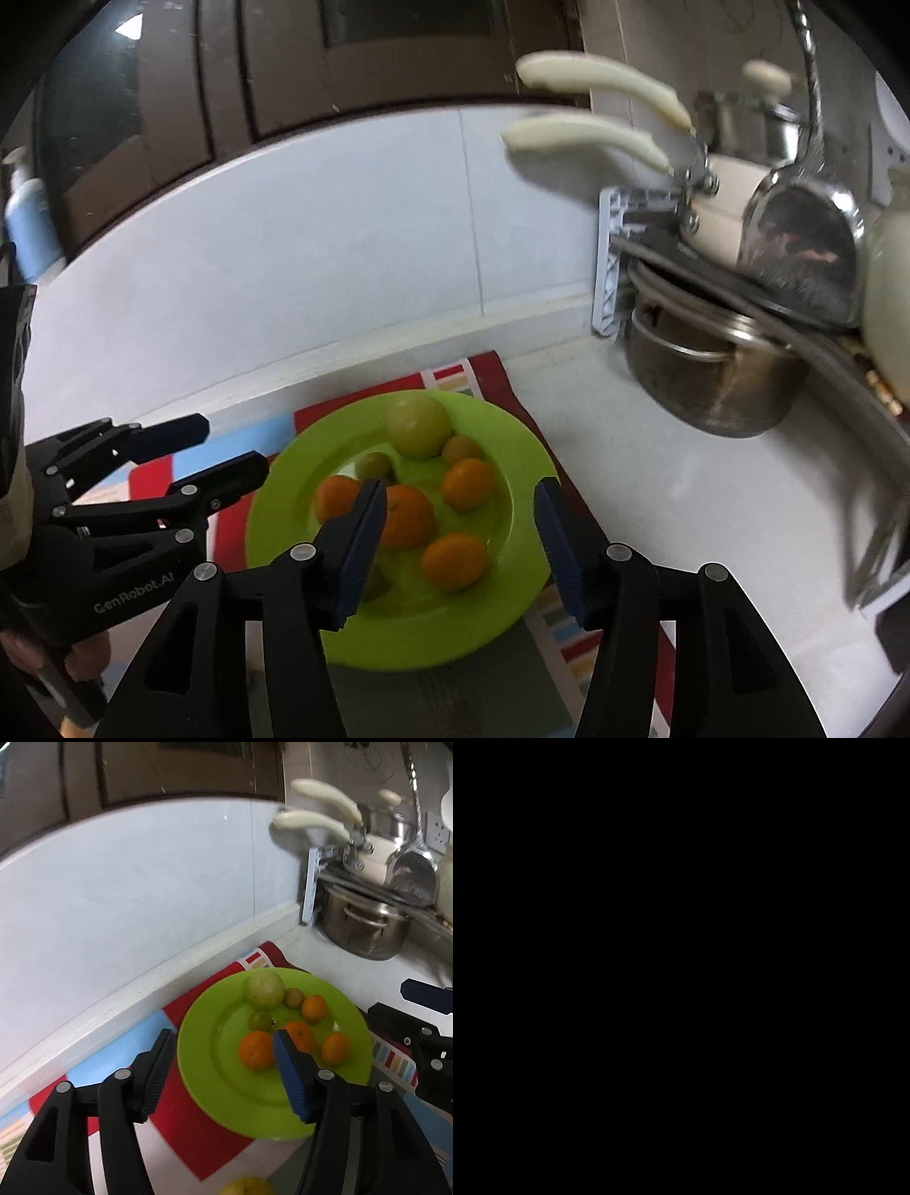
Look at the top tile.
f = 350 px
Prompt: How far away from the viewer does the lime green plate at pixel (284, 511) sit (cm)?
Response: 22.3 centimeters.

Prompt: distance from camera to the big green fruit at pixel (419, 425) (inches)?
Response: Maybe 9.5 inches.

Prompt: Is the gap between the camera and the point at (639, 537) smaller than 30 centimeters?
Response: Yep.

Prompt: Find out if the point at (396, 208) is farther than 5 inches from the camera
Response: Yep.

